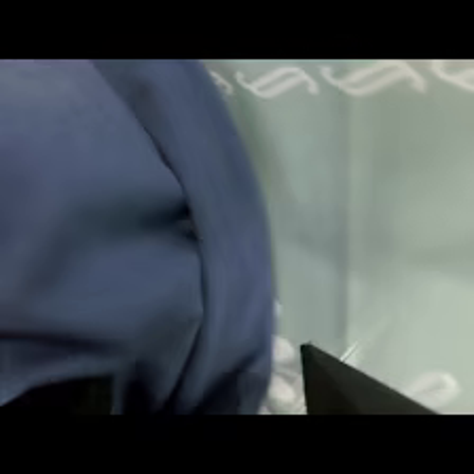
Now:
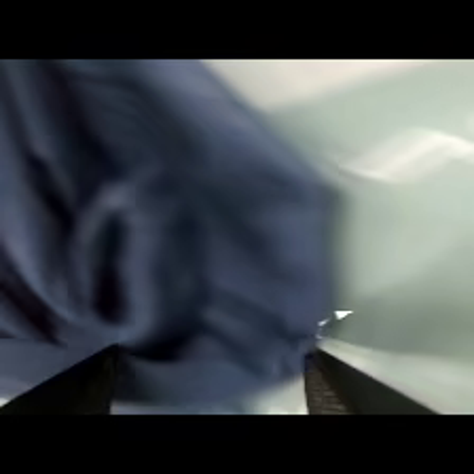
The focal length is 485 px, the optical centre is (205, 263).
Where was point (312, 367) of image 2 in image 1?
on the gripper
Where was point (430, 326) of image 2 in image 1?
out of view
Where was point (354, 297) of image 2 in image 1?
moved
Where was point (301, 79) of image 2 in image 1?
out of view
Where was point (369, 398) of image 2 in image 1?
on the gripper
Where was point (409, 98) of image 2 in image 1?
out of view
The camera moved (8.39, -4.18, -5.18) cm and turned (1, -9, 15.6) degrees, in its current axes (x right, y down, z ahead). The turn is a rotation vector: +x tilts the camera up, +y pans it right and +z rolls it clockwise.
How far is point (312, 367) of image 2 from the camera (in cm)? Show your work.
In image 1: it moves with the camera, so can't triangulate
Estimated depth ≈ 18.1 cm
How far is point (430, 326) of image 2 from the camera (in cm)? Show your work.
In image 1: out of view, so can't triangulate
Estimated depth ≈ 14.0 cm
